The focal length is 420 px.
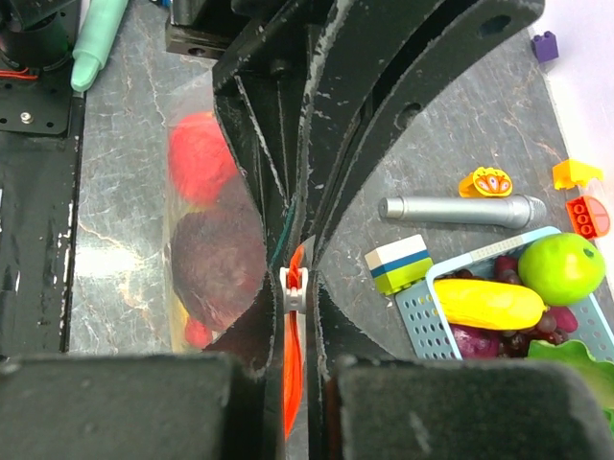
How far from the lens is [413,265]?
1.548ft

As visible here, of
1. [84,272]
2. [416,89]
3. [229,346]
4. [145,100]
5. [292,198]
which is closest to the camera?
[229,346]

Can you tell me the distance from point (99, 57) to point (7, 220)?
19.4 centimetres

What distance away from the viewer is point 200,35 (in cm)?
14.0

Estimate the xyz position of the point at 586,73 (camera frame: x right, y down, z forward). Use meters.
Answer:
(0.455, -0.255, 0.675)

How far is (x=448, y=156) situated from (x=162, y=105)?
1.260ft

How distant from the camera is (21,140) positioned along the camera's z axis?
404 mm

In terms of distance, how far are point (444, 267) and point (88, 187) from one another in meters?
0.369

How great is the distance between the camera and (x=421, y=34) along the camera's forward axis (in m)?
0.099

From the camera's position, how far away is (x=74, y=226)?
1.322 ft

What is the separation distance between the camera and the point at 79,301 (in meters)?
0.380

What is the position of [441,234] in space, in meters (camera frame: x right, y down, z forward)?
(0.175, 0.006, 0.540)

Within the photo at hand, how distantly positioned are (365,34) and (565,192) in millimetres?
673

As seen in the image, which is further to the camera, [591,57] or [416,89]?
[591,57]

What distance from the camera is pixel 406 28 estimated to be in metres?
0.091

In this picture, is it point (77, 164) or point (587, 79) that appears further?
point (587, 79)

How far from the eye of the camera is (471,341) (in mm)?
436

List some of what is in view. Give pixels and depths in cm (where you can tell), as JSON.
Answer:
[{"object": "orange-red zip strip", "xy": [292, 383]}, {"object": "small white slider", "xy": [294, 280], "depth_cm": 13.0}]
